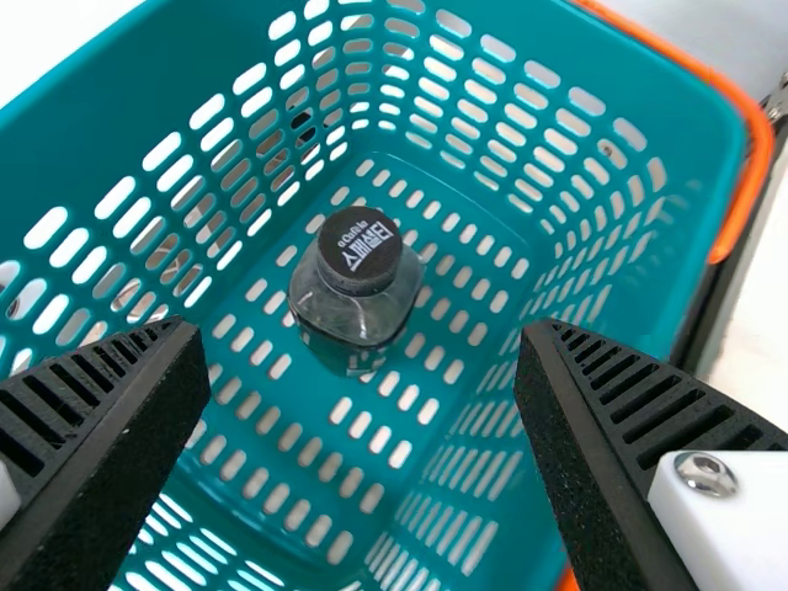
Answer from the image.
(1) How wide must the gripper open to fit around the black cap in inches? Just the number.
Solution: 1.5
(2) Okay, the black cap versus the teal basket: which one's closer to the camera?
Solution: black cap
